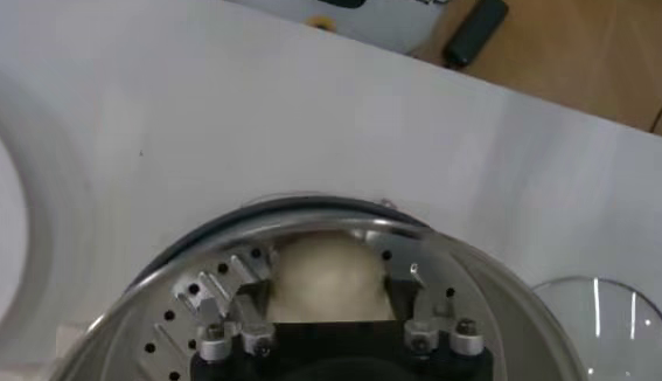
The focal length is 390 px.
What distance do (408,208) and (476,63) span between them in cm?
80.5

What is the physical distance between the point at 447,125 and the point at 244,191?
21.8cm

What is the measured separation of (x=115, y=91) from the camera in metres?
0.356

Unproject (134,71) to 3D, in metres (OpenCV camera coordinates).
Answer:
(-0.183, -0.111, 0.357)

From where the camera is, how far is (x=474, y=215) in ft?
1.370

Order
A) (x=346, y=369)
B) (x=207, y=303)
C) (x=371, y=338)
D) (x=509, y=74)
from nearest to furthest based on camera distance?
(x=346, y=369) < (x=371, y=338) < (x=207, y=303) < (x=509, y=74)

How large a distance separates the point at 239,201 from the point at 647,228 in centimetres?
46.3

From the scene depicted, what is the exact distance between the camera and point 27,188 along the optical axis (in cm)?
35.1

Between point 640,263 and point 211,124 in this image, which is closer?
point 211,124

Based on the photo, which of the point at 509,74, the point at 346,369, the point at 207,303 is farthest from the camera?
the point at 509,74

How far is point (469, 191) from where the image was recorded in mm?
414

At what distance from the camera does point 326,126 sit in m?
0.387

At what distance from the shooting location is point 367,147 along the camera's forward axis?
0.394 metres

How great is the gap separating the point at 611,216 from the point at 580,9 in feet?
2.989

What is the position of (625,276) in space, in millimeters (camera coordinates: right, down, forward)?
(345, 101, 452)

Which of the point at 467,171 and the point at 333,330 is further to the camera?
the point at 467,171

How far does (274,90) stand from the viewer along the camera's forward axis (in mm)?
377

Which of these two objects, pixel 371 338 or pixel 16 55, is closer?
pixel 371 338

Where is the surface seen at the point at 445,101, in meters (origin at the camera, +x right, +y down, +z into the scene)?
(0.117, -0.091, 0.400)

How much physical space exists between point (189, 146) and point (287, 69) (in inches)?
4.75

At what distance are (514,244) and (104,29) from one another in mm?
466

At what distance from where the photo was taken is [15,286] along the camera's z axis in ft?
1.091

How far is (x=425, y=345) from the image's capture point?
145 mm
